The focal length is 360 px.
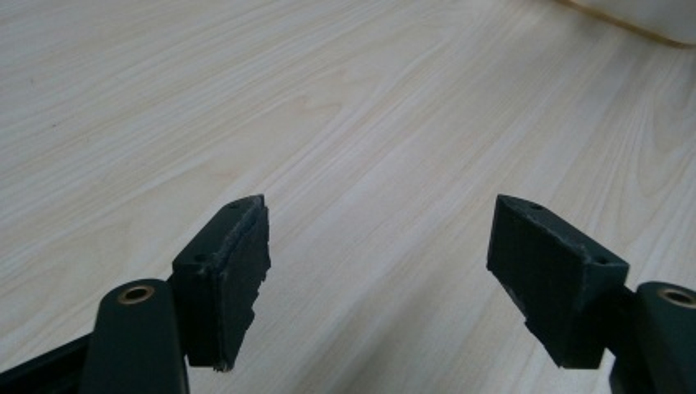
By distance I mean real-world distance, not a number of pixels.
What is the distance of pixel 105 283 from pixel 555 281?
165 millimetres

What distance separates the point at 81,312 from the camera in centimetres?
14.2

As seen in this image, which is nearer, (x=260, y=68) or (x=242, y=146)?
(x=242, y=146)

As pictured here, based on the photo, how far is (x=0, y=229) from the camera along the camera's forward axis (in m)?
0.163

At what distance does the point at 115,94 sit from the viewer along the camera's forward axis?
22.1cm

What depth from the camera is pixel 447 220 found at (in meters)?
0.174

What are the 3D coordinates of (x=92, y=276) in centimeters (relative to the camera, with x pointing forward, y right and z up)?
(15.1, -10.9, -3.4)

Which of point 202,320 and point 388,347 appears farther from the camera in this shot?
point 388,347

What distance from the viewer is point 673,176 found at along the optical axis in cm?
19.7

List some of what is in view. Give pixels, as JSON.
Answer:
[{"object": "bin", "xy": [649, 17]}]

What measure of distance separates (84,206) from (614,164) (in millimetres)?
282

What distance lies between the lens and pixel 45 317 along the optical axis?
0.140m

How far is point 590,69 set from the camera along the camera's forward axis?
10.13 inches

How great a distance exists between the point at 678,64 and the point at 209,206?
1.122 ft

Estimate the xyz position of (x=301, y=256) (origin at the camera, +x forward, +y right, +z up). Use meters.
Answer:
(0.160, -0.021, -0.027)

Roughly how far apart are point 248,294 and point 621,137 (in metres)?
0.238

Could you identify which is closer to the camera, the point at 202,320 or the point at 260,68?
the point at 202,320

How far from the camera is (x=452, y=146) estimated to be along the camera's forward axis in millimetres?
205
